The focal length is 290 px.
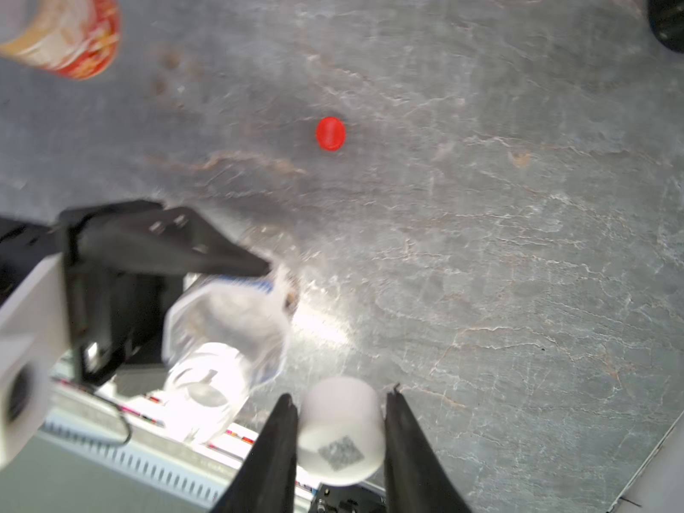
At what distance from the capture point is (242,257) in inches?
6.80

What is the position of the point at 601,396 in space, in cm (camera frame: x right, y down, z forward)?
(30.0, 15.1, 34.3)

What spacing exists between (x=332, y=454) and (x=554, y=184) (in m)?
0.327

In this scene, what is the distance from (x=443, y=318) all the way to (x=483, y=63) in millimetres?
244

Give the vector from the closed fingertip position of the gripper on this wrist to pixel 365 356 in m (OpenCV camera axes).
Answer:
(0.028, 0.060, 0.242)

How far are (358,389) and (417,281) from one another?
243mm

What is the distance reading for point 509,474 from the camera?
368 mm

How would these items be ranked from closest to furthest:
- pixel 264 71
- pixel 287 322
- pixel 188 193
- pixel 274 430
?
pixel 274 430
pixel 287 322
pixel 264 71
pixel 188 193

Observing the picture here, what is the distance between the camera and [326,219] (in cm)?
30.7

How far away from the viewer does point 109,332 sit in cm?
16.0

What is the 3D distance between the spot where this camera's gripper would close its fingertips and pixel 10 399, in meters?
0.113

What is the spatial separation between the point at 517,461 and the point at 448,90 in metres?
0.410

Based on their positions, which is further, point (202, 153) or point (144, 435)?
point (144, 435)

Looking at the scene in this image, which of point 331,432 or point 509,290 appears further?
point 509,290

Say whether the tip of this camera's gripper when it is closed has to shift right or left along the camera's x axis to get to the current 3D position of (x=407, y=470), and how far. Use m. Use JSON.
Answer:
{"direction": "right", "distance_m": 0.017}

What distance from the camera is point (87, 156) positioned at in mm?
300

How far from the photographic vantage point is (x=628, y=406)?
34.6cm

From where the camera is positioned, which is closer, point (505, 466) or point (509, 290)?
point (509, 290)

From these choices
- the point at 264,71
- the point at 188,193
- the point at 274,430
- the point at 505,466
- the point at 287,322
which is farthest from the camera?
the point at 505,466

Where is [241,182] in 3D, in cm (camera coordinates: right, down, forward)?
(-10.7, -7.4, 30.1)

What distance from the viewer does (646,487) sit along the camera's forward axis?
372 millimetres

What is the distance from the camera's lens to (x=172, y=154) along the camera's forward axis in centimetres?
29.7

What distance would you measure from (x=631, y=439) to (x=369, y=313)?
1.138ft

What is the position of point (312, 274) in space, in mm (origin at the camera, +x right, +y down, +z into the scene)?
(-33, 18, 320)

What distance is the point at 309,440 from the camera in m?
0.086

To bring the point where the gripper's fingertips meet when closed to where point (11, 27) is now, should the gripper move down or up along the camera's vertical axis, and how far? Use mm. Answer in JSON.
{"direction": "up", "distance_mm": 151}

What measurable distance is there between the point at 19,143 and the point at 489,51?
0.491m
